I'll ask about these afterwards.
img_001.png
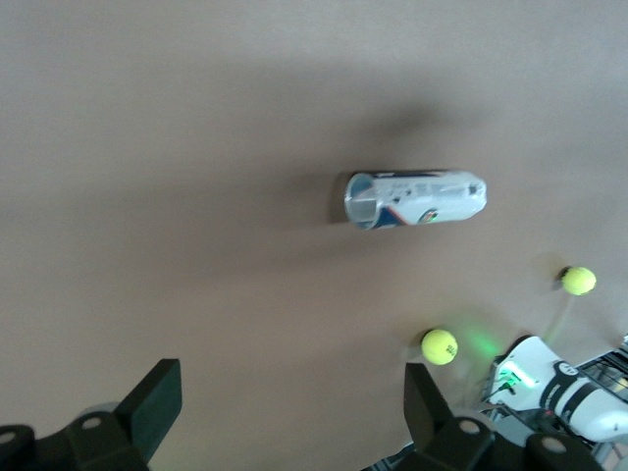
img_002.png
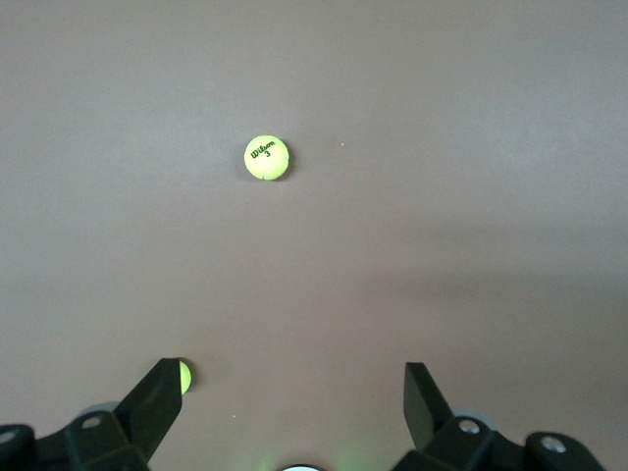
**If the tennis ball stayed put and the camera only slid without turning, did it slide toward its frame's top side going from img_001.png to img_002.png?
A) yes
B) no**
B

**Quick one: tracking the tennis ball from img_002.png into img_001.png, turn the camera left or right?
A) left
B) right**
B

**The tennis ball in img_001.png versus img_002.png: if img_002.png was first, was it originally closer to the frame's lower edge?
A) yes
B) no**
B

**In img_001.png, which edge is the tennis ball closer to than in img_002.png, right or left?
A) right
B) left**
A

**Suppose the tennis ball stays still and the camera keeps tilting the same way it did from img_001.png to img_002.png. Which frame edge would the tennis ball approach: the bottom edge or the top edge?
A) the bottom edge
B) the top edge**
B

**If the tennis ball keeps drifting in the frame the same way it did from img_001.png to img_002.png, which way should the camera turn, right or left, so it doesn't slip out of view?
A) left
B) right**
A

